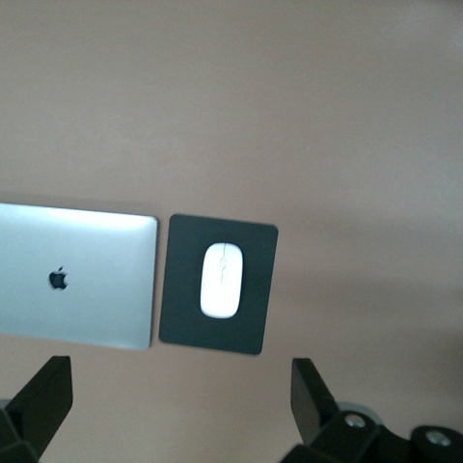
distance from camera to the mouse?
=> 551 millimetres, roughly.
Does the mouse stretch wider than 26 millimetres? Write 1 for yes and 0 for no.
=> 1
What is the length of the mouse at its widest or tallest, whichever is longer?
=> It measures roughly 114 millimetres.
